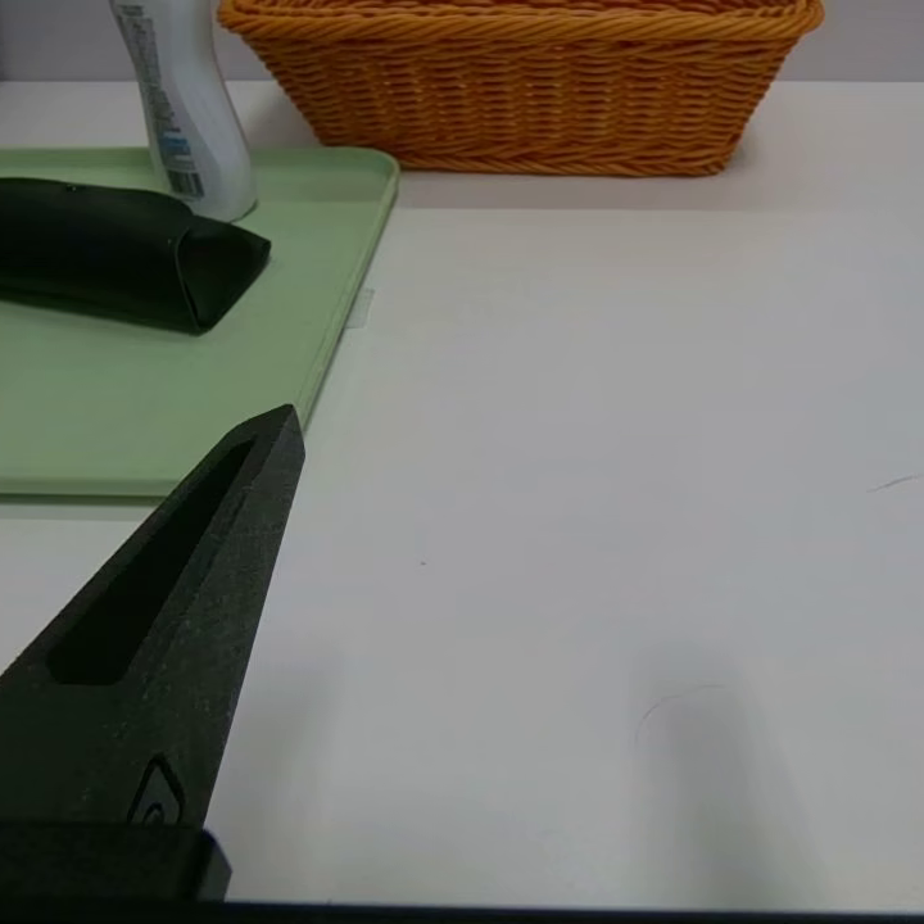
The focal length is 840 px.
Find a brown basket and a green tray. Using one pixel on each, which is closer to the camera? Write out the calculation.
Brown basket: pixel (471, 85), depth ≈ 41.0 cm
Green tray: pixel (90, 406), depth ≈ 29.6 cm
Comparison: 29.6 < 41.0
Closer: green tray
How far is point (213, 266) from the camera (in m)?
0.33
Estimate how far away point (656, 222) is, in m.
0.40
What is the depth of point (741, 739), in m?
0.20
